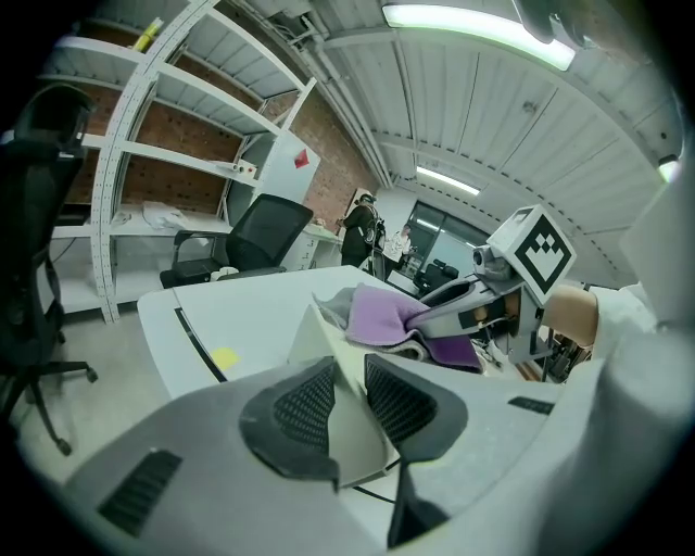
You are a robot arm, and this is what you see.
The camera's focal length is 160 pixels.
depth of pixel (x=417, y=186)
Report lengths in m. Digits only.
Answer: 4.11
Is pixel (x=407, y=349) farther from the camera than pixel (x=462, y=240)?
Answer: no
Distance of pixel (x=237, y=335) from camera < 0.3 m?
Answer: yes
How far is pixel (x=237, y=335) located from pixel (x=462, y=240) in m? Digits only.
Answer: 5.20
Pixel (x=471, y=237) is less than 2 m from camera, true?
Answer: no
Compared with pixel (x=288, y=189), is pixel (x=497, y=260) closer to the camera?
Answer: yes
